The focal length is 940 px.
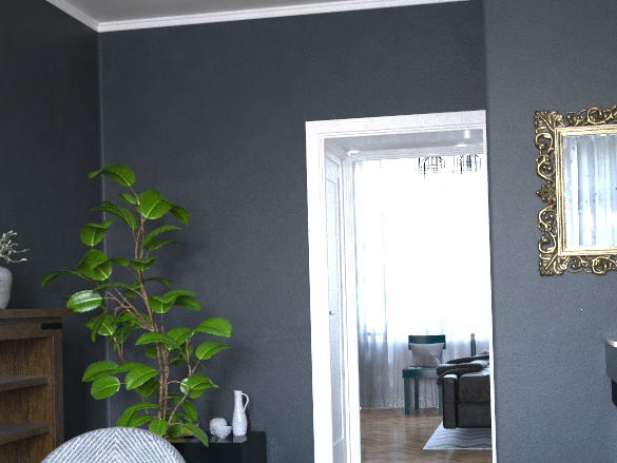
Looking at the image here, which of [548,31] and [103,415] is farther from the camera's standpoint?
[103,415]

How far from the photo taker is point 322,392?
18.5 feet

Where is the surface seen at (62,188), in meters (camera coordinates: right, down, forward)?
(-1.44, -0.25, 5.61)

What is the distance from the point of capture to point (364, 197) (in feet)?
34.1

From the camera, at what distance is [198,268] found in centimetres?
592

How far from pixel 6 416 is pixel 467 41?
3331 millimetres

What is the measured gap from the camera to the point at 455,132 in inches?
236

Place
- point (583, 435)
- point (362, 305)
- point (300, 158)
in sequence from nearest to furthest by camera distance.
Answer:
point (583, 435) < point (300, 158) < point (362, 305)

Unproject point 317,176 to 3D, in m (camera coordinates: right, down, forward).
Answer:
(0.06, -0.33, 5.75)

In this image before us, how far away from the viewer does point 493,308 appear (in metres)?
4.37

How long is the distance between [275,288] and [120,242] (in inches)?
42.0

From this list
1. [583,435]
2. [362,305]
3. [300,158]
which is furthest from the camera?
[362,305]

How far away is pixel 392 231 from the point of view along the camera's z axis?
402 inches

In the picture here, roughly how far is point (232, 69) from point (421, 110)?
1.22 meters

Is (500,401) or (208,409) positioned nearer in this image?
(500,401)

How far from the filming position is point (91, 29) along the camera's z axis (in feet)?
20.0

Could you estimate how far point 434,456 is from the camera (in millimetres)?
6850

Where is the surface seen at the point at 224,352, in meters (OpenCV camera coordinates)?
(-0.53, 0.76, 5.85)

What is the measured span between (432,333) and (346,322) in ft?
12.1

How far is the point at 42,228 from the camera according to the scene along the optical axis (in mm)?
5351

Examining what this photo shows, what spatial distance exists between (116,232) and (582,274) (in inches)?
121

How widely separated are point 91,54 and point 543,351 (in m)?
3.47

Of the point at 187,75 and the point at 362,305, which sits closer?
the point at 187,75
